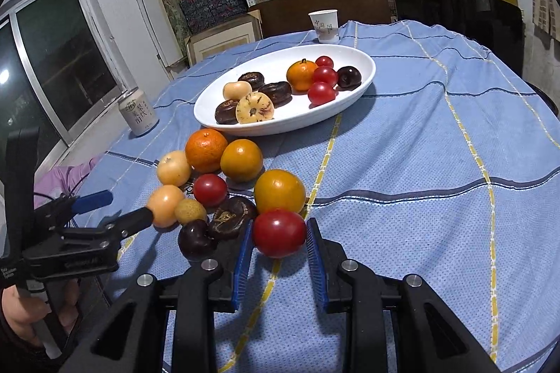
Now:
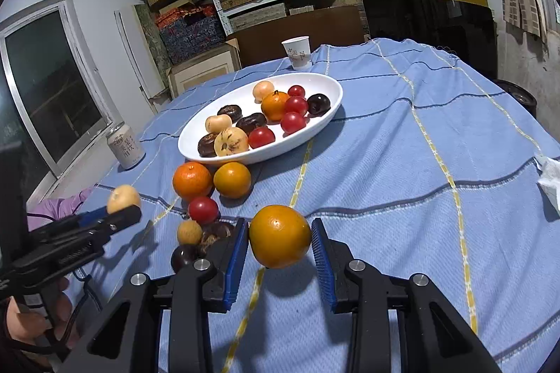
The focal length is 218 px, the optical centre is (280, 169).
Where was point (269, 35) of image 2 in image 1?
[292, 9]
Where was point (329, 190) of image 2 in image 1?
[359, 170]
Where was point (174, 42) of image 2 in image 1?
[193, 12]
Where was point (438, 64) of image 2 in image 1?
[470, 53]
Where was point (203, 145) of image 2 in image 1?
[221, 112]
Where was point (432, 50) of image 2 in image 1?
[463, 39]
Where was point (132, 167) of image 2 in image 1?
[144, 134]
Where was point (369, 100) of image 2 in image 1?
[401, 79]
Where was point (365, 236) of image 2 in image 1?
[397, 226]
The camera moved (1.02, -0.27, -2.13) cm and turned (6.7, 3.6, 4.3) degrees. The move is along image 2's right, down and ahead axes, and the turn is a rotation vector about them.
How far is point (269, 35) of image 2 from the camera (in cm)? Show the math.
Same point in image 1: (292, 9)
Lens distortion: too large to triangulate
Depth ≈ 122.2 cm
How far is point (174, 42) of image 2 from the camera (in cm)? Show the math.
Same point in image 1: (193, 12)
Lens distortion: too large to triangulate
Depth ≈ 140.3 cm
